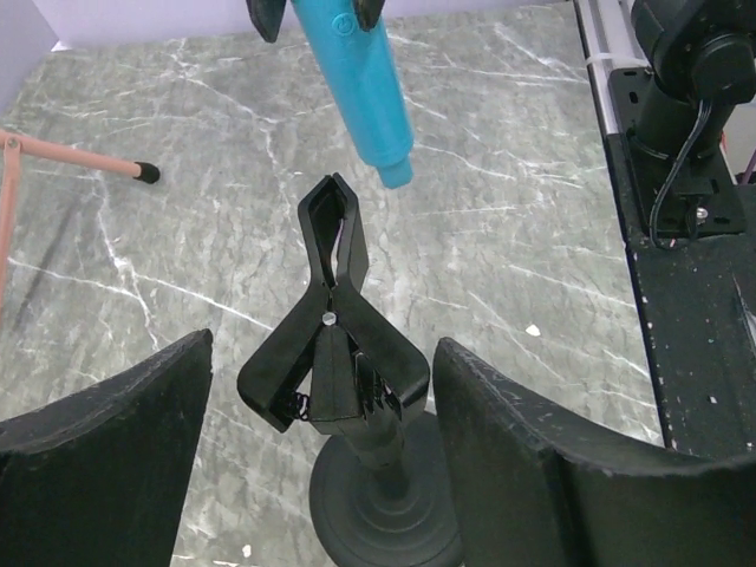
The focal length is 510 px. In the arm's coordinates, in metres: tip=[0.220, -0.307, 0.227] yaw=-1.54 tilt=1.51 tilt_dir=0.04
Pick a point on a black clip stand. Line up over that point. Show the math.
Black clip stand: at (379, 493)
Where the gripper would land: (321, 346)
Offset right in the picture ≈ -0.010 m (measured parallel to the ground, though from here the point appears right of the landing spot)
Offset up in the picture ≈ 0.004 m
Picture right, in the arm's axes = (cos(yaw), sin(yaw)) = (cos(-1.54), sin(-1.54)) = (0.031, -1.000)
Picture up, in the arm's axes = (-sin(yaw), cos(yaw)) = (1.000, 0.031)
Move = offset right × picture right + offset up × picture up = -0.010 × (0.031, -1.000) + 0.004 × (1.000, 0.031) = (0.004, 0.010) m
Goal = tip + move = (0.220, -0.307) + (0.004, 0.010) = (0.224, -0.297) m
Distance to move = √(0.004² + 0.010²) = 0.011 m
Lined up already (within 0.02 m)? 0.011 < 0.02, so yes
